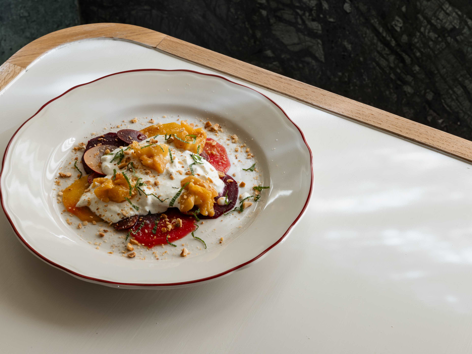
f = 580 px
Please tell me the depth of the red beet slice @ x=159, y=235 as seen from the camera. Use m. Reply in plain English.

The red beet slice @ x=159, y=235 sits 0.464 meters from the camera.

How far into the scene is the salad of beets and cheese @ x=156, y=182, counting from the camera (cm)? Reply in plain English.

Looking through the camera, the salad of beets and cheese @ x=156, y=182 is about 48.3 centimeters away.

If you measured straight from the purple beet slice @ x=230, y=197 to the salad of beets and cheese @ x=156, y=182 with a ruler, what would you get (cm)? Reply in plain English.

The distance of the purple beet slice @ x=230, y=197 from the salad of beets and cheese @ x=156, y=182 is about 6.4 centimeters.

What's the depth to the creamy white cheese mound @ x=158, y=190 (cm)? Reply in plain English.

The creamy white cheese mound @ x=158, y=190 appears at a camera distance of 48.0 centimeters.

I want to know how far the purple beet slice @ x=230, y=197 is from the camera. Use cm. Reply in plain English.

The purple beet slice @ x=230, y=197 is at a depth of 49.4 centimeters.

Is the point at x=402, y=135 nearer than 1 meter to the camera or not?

yes

